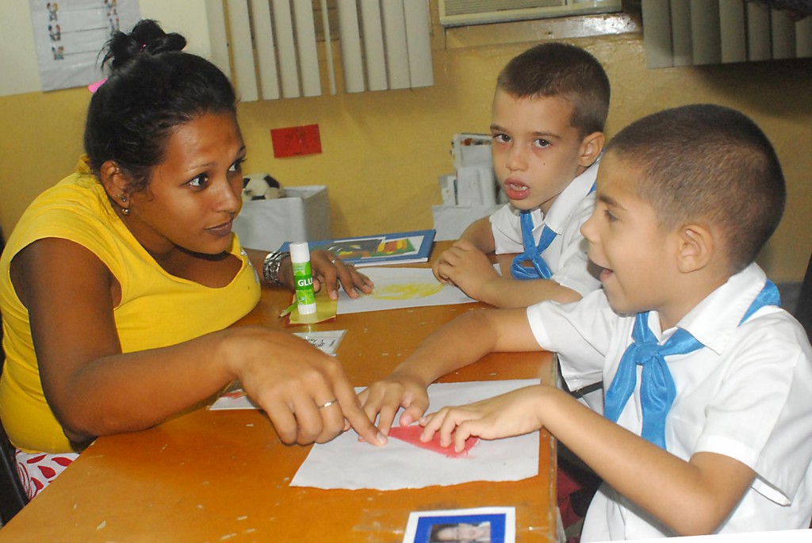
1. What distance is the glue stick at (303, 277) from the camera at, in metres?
1.68
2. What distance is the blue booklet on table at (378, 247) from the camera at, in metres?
2.02
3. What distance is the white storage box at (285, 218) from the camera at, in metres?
2.88
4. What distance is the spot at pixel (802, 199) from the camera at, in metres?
2.92
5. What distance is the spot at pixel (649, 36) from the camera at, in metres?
2.84
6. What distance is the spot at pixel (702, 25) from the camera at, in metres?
2.78
